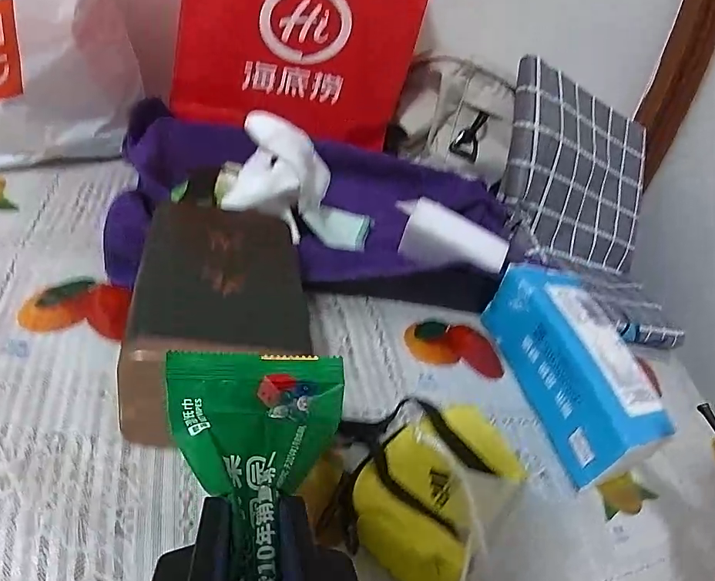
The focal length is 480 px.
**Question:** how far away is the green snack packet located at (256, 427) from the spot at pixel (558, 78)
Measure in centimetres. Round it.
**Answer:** approx. 52 centimetres

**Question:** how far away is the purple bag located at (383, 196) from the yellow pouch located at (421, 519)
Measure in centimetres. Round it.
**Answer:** approx. 36 centimetres

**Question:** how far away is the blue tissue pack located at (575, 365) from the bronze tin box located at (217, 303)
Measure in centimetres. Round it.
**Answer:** approx. 23 centimetres

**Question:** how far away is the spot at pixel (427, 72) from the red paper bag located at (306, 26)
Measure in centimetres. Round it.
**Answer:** approx. 16 centimetres

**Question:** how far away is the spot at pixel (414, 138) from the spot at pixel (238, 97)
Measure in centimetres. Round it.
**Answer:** approx. 20 centimetres

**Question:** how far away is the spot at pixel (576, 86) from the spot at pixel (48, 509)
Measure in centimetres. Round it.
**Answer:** approx. 63 centimetres

